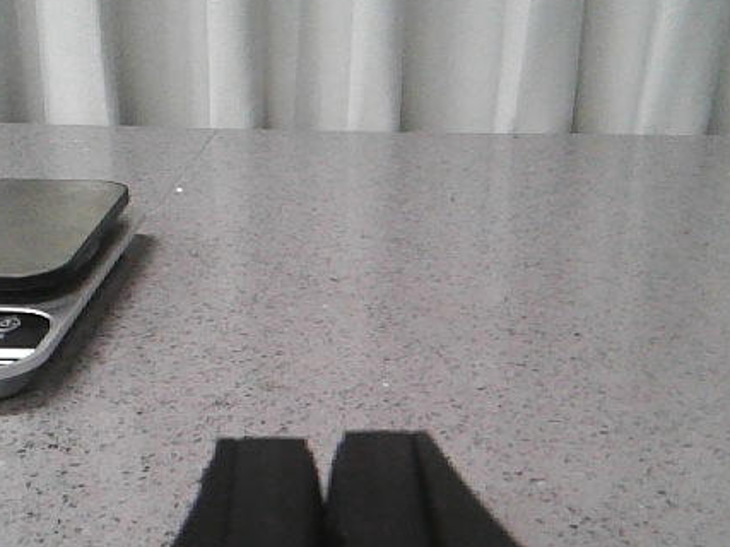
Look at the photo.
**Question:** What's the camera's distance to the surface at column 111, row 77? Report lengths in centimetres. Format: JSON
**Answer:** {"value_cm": 77.7}

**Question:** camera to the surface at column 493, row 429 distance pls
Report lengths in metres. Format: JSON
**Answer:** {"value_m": 0.326}

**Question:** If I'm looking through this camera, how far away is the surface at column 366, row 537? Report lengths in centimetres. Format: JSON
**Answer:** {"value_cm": 8.9}

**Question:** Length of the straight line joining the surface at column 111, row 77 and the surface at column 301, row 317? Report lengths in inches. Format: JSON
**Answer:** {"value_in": 18.4}

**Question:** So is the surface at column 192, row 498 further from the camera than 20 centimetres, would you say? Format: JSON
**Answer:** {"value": true}

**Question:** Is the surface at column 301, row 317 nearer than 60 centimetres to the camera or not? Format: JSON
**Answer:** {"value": true}

